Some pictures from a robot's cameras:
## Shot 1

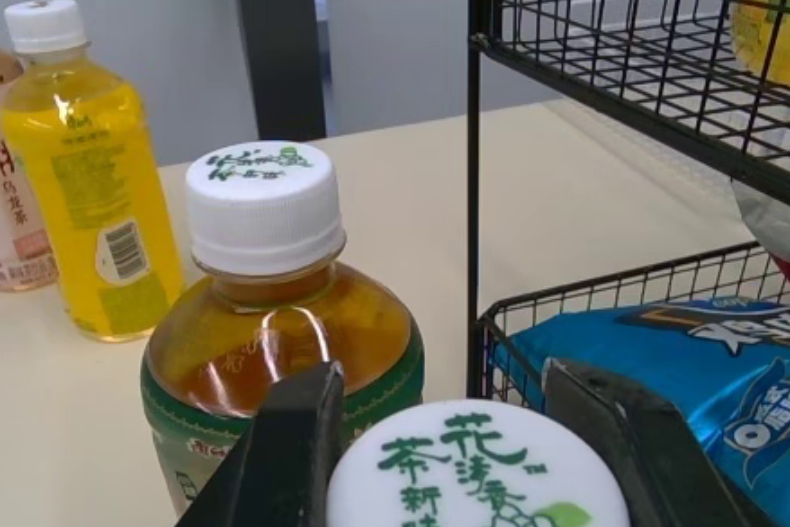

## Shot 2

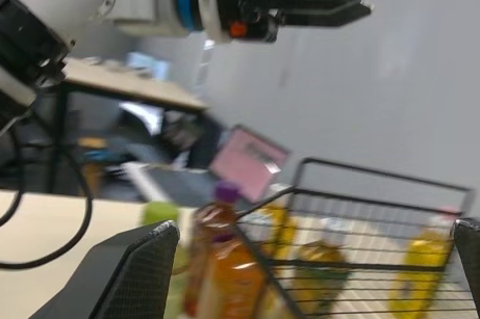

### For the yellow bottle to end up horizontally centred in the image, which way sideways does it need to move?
Left

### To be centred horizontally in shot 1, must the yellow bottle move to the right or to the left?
Right

